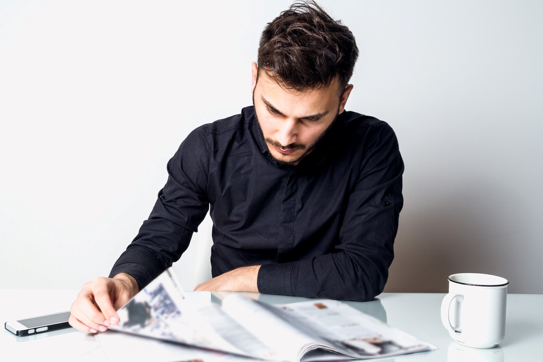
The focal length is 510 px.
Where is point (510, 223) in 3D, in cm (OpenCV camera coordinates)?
(106, 19, 229)

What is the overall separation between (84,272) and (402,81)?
5.53ft

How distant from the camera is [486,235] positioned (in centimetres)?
229

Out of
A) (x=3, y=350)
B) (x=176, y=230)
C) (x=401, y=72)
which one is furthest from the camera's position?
(x=401, y=72)

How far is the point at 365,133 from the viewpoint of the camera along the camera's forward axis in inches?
57.9

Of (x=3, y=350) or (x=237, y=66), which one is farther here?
(x=237, y=66)

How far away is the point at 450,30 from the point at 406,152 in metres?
0.55

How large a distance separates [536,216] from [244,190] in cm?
152

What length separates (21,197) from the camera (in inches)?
90.1

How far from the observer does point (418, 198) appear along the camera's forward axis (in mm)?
2249

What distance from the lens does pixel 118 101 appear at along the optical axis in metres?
2.24

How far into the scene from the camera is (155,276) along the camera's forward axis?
1192mm

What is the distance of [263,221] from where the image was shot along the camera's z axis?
1428mm

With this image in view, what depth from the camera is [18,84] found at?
7.28ft

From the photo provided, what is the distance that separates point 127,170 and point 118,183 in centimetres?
7

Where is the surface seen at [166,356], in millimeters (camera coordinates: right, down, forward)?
(-151, 252, 728)

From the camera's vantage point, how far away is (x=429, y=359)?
78cm

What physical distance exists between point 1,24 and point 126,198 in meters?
0.93

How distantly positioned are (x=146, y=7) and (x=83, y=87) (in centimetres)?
45

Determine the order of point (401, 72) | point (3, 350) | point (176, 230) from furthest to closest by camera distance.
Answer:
point (401, 72)
point (176, 230)
point (3, 350)

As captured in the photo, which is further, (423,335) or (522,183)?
(522,183)

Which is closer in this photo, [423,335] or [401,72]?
[423,335]

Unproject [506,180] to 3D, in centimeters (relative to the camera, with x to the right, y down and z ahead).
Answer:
(104, 0, 227)
